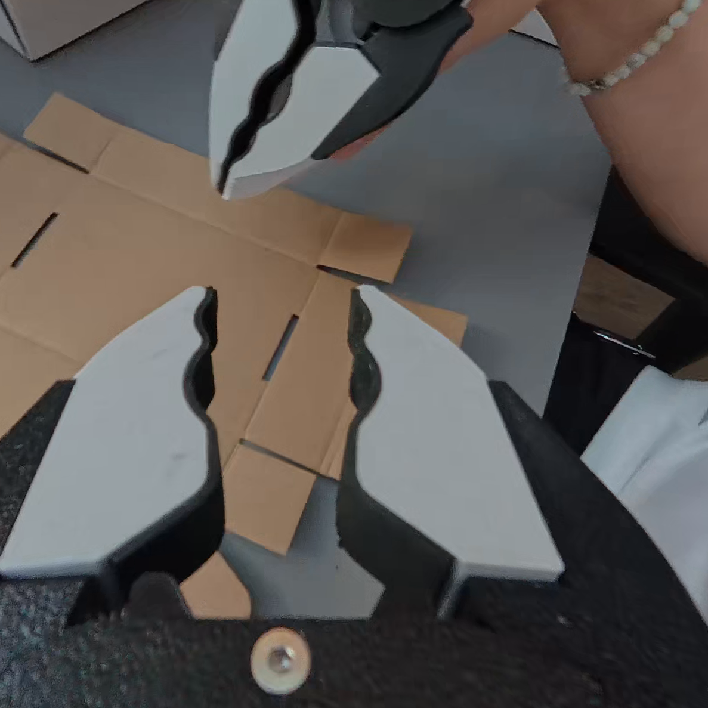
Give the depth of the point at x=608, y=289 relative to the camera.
48.4 inches.
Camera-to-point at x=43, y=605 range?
2.1 inches.
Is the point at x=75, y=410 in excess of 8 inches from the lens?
No.
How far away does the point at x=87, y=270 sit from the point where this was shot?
9.4 inches.
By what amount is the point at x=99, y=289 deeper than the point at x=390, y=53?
2.7 inches.
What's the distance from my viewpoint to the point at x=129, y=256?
9.7 inches.
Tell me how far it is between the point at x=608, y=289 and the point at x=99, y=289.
48.5 inches.
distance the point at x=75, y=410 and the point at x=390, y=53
6.3 inches.
